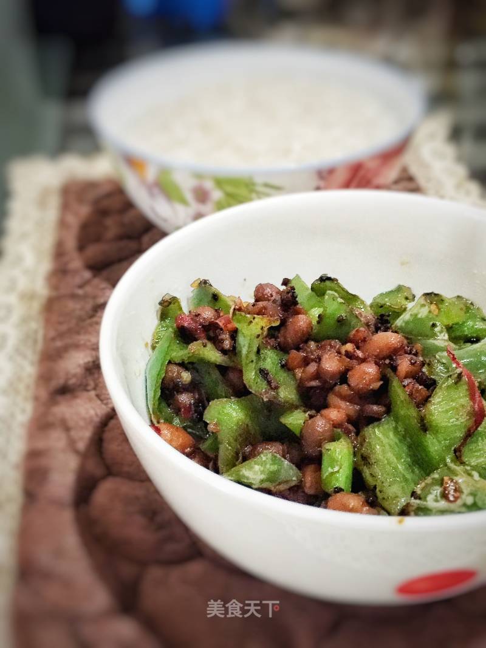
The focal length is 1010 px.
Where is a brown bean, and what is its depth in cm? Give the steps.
Pixel: (350, 503)
Opposite edges: (328, 500), (377, 511)
Size in pixels = √((377 - 328)² + (511 - 500)²) = 50 px
Physical size ≈ 1.2 cm
Distance = focal length · physical size / size in pixels = 1010 · 1.2 / 50 = 24.2 cm
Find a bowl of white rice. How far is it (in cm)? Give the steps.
Pixel: (251, 124)
Opposite edges: (98, 135), (423, 112)
Size in pixels = √((423 - 98)² + (135 - 112)²) = 326 px
Physical size ≈ 11.8 cm
Distance = focal length · physical size / size in pixels = 1010 · 11.8 / 326 = 36.6 cm
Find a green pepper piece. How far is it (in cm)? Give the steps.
Pixel: (387, 464)
Opposite edges: (377, 422), (399, 512)
Size in pixels = √((399 - 377)² + (512 - 422)²) = 93 px
Physical size ≈ 2.3 cm
Distance = focal length · physical size / size in pixels = 1010 · 2.3 / 93 = 25.0 cm
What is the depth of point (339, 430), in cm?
25.1
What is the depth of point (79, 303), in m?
0.29
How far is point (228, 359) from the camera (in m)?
0.26
